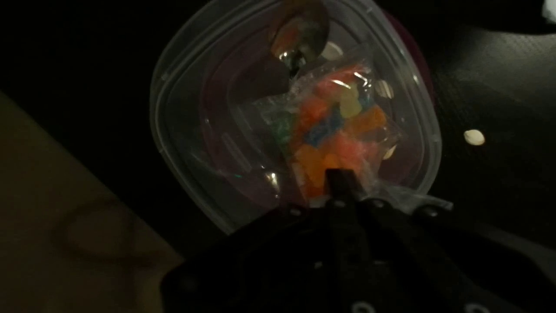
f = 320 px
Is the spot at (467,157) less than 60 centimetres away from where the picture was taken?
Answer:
yes
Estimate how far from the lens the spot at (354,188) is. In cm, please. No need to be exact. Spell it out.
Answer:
fifteen centimetres
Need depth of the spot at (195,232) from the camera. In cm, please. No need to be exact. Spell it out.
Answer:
thirty-four centimetres
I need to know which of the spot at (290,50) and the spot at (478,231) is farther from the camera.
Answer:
the spot at (290,50)
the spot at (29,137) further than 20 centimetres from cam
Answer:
yes
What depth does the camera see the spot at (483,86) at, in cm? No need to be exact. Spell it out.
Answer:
twenty-six centimetres
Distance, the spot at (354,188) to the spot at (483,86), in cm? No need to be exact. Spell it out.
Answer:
nineteen centimetres
